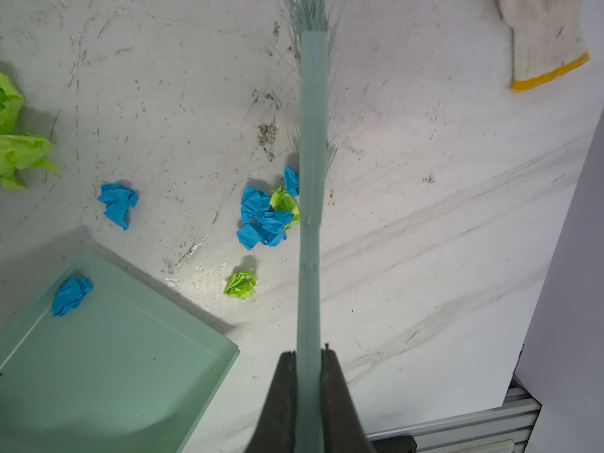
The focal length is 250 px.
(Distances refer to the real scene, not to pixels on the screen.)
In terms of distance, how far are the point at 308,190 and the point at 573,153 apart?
34.3cm

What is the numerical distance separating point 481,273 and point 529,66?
19.6 centimetres

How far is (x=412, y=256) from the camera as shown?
0.262m

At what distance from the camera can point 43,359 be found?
0.191 meters

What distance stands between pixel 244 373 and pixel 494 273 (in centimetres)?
29.6

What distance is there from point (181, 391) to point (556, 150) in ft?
1.400

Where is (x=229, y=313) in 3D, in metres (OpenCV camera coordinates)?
(-0.067, 0.075, 0.238)

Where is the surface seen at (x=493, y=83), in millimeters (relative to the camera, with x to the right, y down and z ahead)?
(175, -122, 225)

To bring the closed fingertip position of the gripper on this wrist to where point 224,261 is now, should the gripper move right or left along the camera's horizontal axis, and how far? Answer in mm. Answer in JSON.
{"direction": "left", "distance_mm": 67}

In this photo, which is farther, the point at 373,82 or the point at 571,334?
the point at 571,334

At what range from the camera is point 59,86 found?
0.166m

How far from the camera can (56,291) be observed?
0.637 ft

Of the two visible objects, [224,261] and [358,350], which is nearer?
[224,261]

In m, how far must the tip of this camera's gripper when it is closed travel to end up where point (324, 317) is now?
0.171

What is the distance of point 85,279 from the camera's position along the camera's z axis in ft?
0.650

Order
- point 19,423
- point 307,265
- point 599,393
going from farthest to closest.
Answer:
point 599,393, point 19,423, point 307,265

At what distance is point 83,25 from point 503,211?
386 millimetres

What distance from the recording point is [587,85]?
9.69 inches

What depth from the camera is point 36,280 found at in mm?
197

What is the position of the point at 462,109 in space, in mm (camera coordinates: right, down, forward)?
(146, -100, 227)

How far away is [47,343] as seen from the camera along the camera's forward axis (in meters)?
0.193

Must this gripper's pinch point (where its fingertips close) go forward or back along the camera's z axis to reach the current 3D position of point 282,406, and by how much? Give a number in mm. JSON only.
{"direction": "back", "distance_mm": 26}

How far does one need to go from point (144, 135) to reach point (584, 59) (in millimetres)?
375

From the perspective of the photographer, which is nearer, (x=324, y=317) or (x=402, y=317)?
(x=324, y=317)

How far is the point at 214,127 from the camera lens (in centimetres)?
19.1

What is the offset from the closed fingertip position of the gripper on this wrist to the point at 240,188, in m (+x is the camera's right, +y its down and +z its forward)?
(-0.050, -0.077, 0.112)

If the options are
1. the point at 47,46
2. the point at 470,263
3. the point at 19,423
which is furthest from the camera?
the point at 470,263
